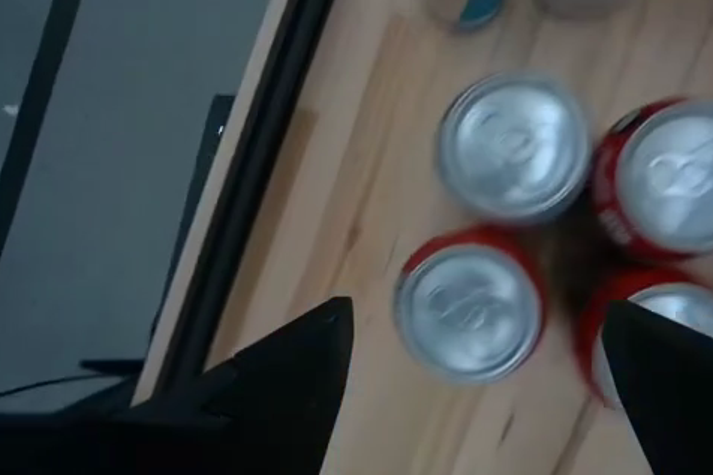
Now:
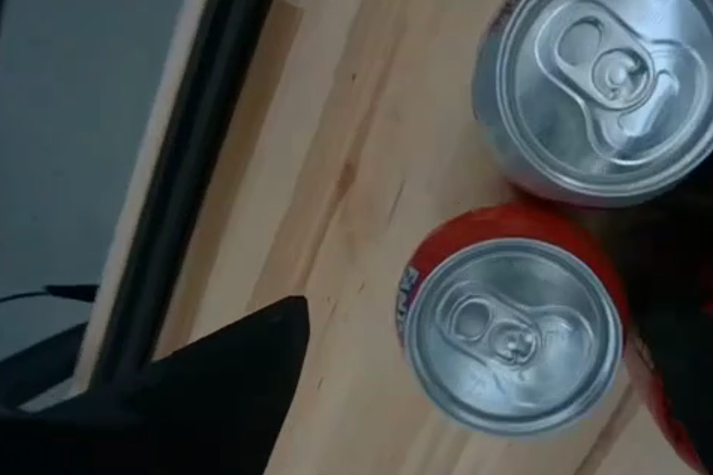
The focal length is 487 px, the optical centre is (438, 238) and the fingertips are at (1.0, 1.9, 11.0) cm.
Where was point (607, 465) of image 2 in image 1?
[581, 459]
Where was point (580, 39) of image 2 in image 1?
[490, 125]
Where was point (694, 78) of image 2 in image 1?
[561, 142]
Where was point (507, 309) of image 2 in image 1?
[464, 294]
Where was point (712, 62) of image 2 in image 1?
[569, 132]
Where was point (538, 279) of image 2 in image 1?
[482, 273]
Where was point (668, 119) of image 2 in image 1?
[551, 165]
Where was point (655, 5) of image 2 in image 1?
[531, 104]
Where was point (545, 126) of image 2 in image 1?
[478, 176]
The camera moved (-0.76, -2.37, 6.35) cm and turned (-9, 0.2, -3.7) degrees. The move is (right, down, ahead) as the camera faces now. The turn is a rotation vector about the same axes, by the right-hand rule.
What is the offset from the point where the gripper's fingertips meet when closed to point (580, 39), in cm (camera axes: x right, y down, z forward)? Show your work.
Match in image 1: (490, 125)
Lens distortion: small
Corrected for the turn = (490, 125) rotated by (9, -0.2, 3.7) degrees = (501, 45)
Shift in x = 501 - 580 = -79 px
Pixels from centre = 501 - 438 = 63 px
Depth = (focal length * move right - pixels from centre * move ahead) / shift = (487 * (-0.76) - 63 * 6.35) / (-79) = (-370.12 - 400.05) / (-79) = -770.17 / (-79) = 9.7 cm
Right of the camera = (x - centre x) * depth / focal length = (580 - 438) * 9.7 / 487 = 2.8 cm
Down from the camera = (y - centre y) * depth / focal length = (39 - 238) * 9.7 / 487 = -4.0 cm
From the fingertips = (right, down, depth) - fingertips = (2.8, -4.0, 9.7) - (1.0, 1.9, 11.0) = (1.8, -5.9, -1.3) cm
Would the fingertips close on that exact spot? no
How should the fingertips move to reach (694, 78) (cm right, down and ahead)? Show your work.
Match in image 1: (561, 142)
Lens distortion: small
Corrected for the turn = (561, 142) rotated by (9, -0.2, 3.7) degrees = (573, 68)
Shift in x = 573 - 694 = -121 px
Pixels from centre = 573 - 438 = 135 px
Depth = (focal length * move right - pixels from centre * move ahead) / shift = (487 * (-0.76) - 135 * 6.35) / (-121) = (-370.12 - 857.25) / (-121) = -1227.37 / (-121) = 10.1 cm
Right of the camera = (x - centre x) * depth / focal length = (694 - 438) * 10.1 / 487 = 5.3 cm
Down from the camera = (y - centre y) * depth / focal length = (78 - 238) * 10.1 / 487 = -3.3 cm
From the fingertips = (right, down, depth) - fingertips = (5.3, -3.3, 10.1) - (1.0, 1.9, 11.0) = (4.3, -5.2, -0.9) cm
Would the fingertips close on that exact spot? no
